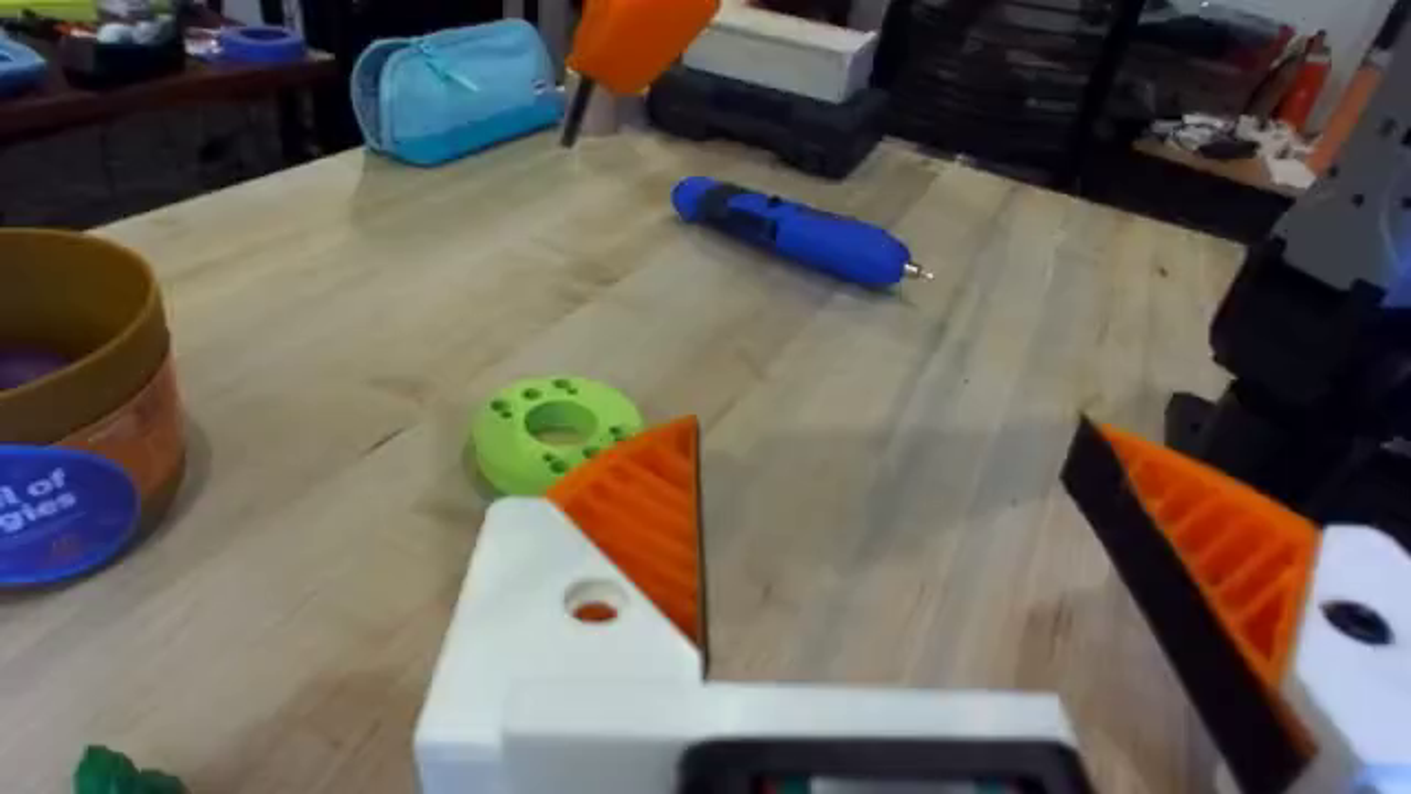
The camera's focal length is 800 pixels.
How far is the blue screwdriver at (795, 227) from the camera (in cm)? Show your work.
Physical size ~ 4.9 cm
Endpoints: (786, 260), (803, 203)
Apparent size = sqrt((803 - 786)**2 + (260 - 203)**2) = 59 px
Depth = focal length * physical size / apparent size = 800 * 4.9 / 59 = 66.4 cm
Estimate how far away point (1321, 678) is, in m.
0.097
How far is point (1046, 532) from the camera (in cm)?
43.0
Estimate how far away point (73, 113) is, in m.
1.132
